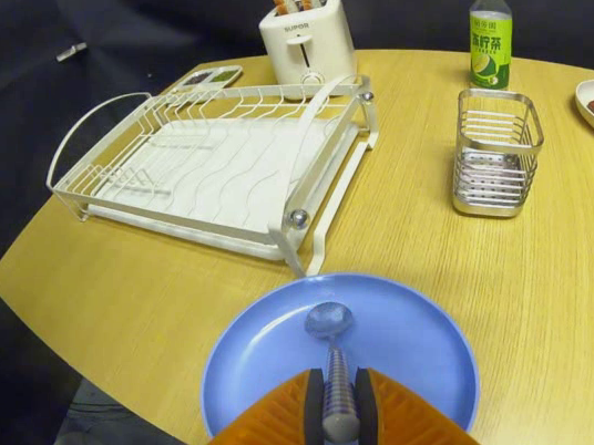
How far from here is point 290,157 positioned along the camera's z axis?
278 millimetres

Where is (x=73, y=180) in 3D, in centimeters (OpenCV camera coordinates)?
(-35.4, -7.5, 49.2)

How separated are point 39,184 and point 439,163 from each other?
3.365 feet

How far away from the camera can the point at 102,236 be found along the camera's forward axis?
46.8 cm

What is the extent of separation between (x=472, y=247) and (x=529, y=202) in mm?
91

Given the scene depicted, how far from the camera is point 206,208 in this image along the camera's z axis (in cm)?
41.2

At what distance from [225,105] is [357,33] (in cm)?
35.9

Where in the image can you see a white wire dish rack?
(213, 159)

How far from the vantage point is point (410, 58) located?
0.602 metres

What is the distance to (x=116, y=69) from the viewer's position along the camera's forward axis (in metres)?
0.921

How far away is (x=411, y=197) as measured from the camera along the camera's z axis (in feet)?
1.174

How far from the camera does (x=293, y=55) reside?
1.577ft

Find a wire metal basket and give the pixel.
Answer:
(497,152)

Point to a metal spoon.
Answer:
(335,359)

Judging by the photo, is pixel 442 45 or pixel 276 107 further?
pixel 442 45

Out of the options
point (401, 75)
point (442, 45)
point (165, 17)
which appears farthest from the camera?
point (165, 17)

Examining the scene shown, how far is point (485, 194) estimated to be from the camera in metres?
0.294

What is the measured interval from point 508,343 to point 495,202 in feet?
0.486

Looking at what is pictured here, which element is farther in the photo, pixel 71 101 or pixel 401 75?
pixel 71 101

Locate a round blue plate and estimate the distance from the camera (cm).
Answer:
(269,348), 27.9 cm

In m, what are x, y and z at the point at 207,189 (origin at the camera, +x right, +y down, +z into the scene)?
(-0.110, -0.046, 0.436)
